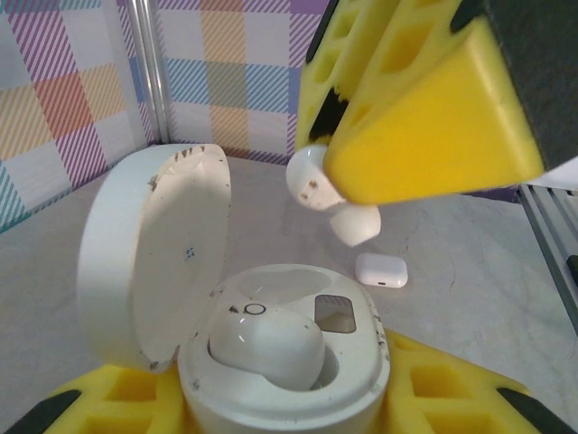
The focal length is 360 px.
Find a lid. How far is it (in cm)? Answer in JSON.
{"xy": [137, 239], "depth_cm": 4.6}
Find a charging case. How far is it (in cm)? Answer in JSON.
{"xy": [137, 217], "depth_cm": 4.7}
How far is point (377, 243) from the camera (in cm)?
48.0
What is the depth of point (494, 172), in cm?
6.6
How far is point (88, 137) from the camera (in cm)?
63.0
